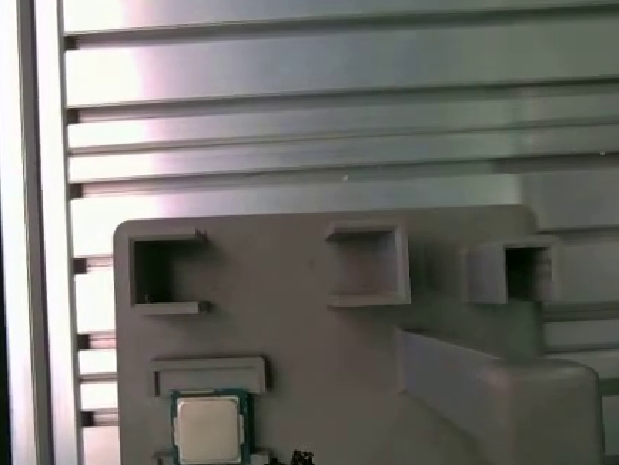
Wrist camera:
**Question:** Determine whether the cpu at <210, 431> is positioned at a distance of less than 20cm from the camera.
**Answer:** No.

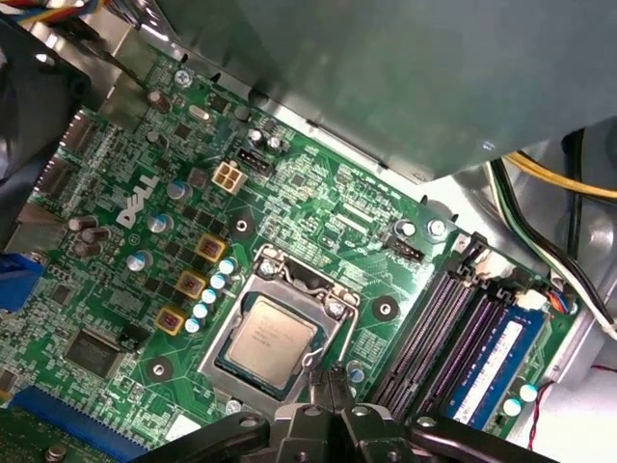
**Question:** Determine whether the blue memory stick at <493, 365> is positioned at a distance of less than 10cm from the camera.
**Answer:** No.

